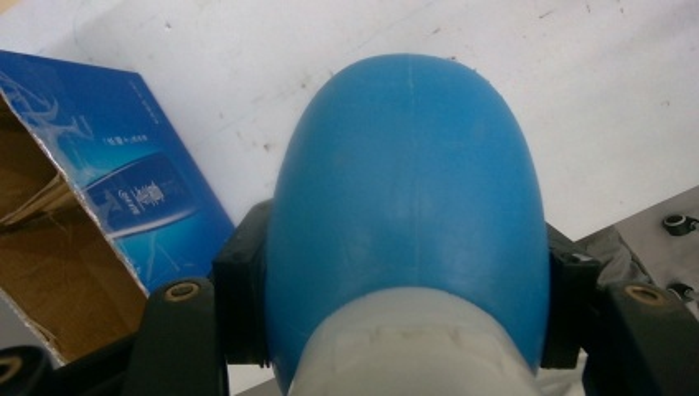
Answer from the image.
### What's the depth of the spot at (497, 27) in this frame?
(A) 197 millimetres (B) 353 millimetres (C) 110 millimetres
B

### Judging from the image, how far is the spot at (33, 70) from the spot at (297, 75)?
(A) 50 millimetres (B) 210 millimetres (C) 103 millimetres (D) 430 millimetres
B

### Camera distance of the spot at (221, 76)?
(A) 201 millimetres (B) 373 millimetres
B

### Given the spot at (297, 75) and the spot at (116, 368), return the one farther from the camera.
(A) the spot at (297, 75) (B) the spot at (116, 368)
A

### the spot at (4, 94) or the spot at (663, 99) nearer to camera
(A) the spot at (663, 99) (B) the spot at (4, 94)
B

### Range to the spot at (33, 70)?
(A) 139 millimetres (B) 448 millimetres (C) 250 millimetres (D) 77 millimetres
C

